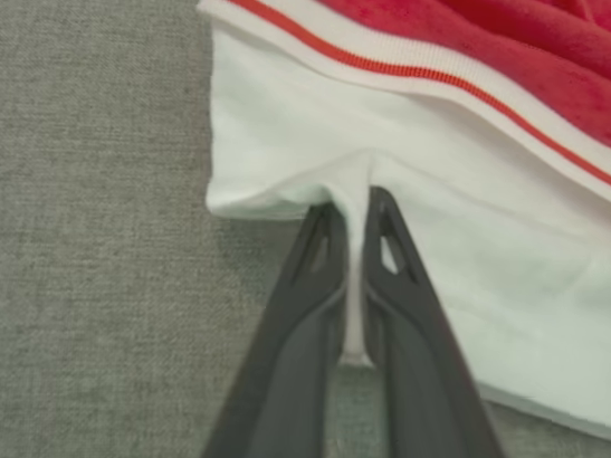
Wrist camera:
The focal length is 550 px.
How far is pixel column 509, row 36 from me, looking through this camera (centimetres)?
About 14.1 cm.
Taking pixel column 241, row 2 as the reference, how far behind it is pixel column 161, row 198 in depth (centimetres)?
About 2.0 cm.
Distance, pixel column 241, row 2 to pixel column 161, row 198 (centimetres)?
About 5.4 cm.
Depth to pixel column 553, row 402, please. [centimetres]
About 13.3 cm.
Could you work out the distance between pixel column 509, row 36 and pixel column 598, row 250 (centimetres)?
About 6.3 cm.
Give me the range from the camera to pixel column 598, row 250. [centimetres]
About 14.2 cm.
